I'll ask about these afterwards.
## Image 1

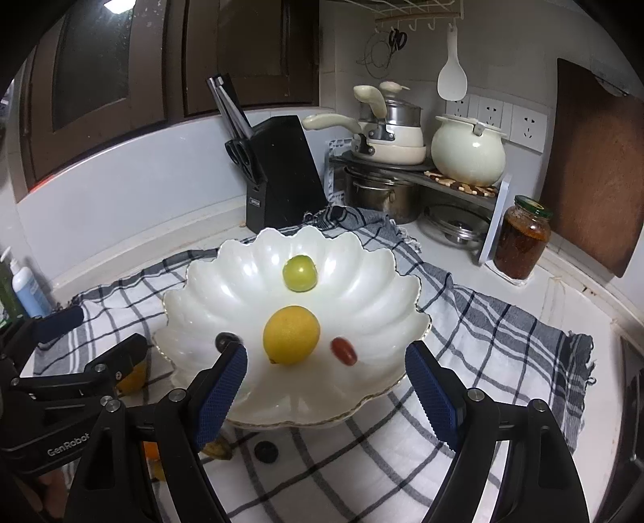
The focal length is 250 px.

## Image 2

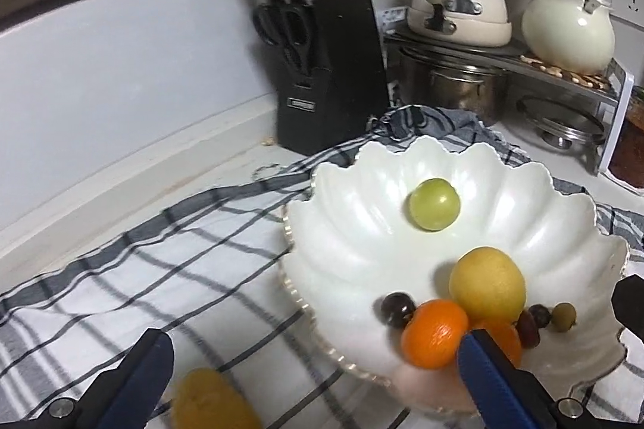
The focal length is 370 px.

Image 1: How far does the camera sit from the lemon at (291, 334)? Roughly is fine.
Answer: 224 millimetres
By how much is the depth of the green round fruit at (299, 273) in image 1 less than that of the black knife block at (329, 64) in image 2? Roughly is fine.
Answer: 71 millimetres
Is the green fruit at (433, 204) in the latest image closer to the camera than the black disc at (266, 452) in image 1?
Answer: nope
